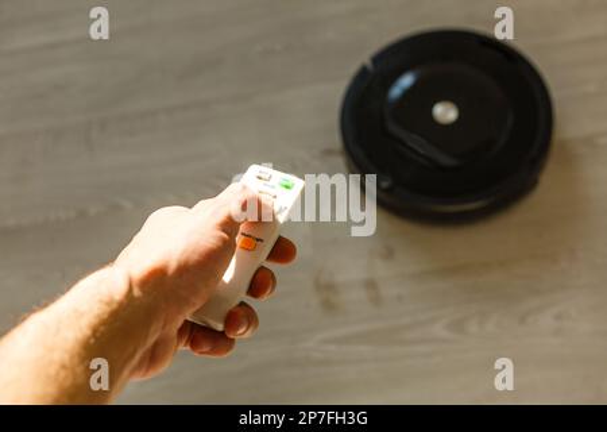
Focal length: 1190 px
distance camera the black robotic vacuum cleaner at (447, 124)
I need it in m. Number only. 1.97
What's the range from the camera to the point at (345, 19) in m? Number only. 2.16
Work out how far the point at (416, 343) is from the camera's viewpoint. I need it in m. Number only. 1.92
